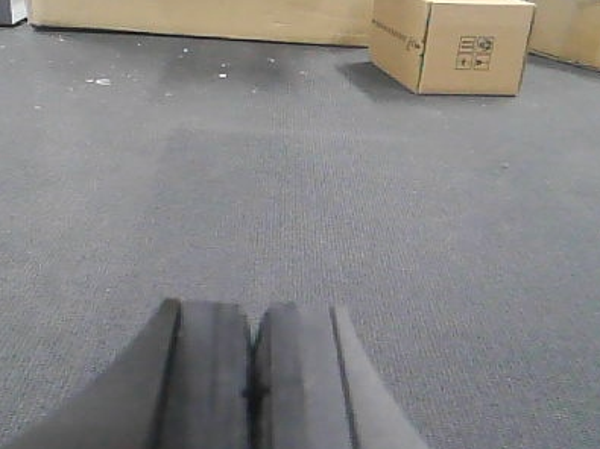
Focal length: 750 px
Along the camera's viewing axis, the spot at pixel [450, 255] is 454 mm out.
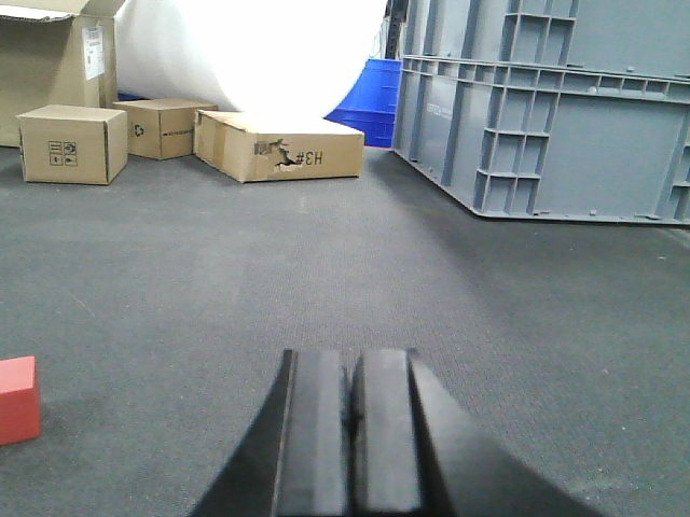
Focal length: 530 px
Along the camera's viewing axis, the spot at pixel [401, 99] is 1222 mm out.
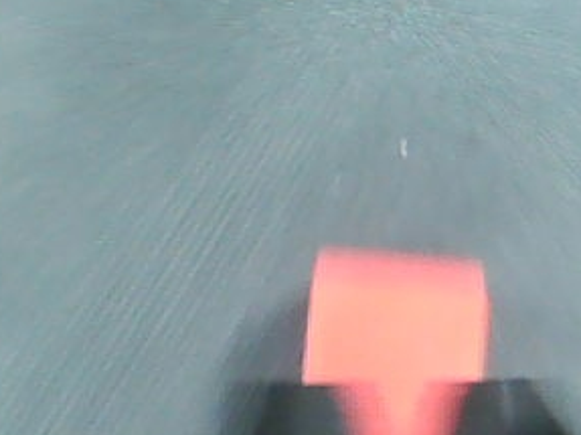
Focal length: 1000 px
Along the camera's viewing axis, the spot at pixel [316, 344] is 203 mm out.
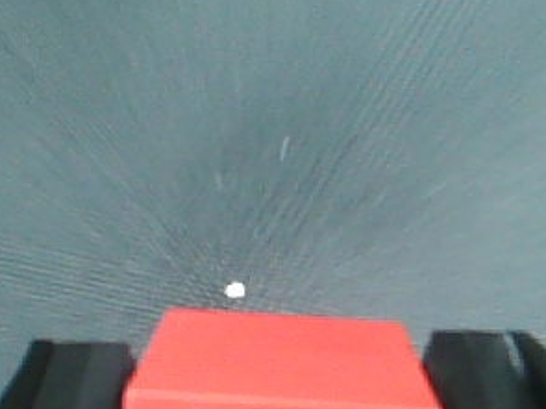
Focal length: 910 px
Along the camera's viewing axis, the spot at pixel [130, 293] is 201 mm out.
